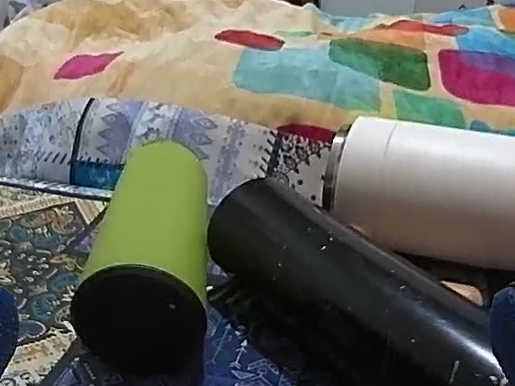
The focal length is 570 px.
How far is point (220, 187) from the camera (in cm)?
60.2
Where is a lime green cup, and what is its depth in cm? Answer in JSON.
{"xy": [149, 257], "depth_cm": 25.0}
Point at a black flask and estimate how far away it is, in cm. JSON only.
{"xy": [359, 321], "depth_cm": 22.4}
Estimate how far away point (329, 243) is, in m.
0.261
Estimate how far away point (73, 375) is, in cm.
25.5
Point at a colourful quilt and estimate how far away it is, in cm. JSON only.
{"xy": [451, 92], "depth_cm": 71.9}
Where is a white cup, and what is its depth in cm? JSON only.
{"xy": [442, 188], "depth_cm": 30.7}
